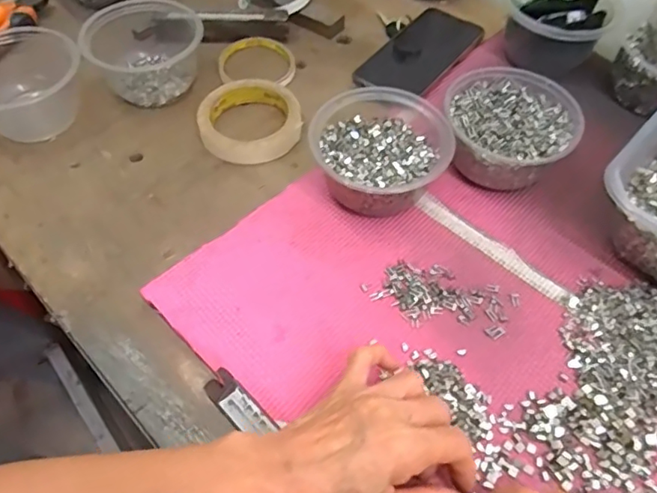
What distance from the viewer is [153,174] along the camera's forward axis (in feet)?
1.65

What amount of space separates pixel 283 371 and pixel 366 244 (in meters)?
0.13

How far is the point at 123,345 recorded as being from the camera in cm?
40.8

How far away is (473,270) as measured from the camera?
1.441ft

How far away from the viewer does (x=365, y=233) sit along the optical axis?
18.11 inches

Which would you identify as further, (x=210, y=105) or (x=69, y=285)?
(x=210, y=105)

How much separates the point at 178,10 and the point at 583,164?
45.0cm

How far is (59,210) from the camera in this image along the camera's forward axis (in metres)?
0.48

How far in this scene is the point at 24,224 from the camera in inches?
18.36

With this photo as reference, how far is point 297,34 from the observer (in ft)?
2.09

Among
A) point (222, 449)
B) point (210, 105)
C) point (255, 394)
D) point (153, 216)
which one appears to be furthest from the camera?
point (210, 105)

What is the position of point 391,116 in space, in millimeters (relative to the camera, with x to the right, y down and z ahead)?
(56, -116, 486)

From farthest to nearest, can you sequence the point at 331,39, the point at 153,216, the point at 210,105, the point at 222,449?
the point at 331,39 > the point at 210,105 > the point at 153,216 > the point at 222,449

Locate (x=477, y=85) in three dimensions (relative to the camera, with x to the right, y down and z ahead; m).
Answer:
(0.135, -0.146, 0.494)

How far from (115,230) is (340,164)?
203mm

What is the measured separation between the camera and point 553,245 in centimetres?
45.7

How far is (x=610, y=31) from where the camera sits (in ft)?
1.79

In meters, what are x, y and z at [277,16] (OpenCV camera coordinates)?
(-0.056, -0.253, 0.601)

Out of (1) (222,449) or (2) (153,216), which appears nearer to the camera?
(1) (222,449)

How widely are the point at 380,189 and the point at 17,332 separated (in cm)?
74.6

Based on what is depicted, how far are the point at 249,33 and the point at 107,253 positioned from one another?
0.31 meters

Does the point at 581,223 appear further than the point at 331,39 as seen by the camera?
No

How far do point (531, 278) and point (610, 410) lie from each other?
0.369 feet
